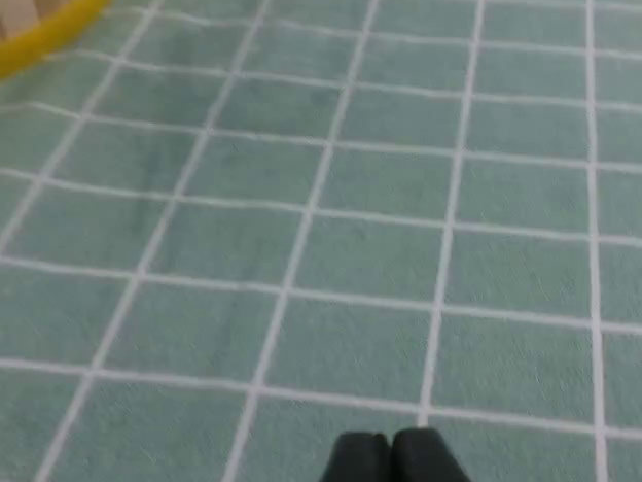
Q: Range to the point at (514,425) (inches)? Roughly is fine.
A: Roughly 10 inches from the viewpoint.
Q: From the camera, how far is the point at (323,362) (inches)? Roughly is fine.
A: 11 inches or so.
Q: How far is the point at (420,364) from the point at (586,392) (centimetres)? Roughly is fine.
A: 5 centimetres
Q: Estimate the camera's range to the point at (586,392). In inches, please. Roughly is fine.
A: 10 inches.
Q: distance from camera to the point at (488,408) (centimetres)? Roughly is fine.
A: About 26 centimetres from the camera.
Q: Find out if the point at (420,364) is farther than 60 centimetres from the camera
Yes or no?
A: No
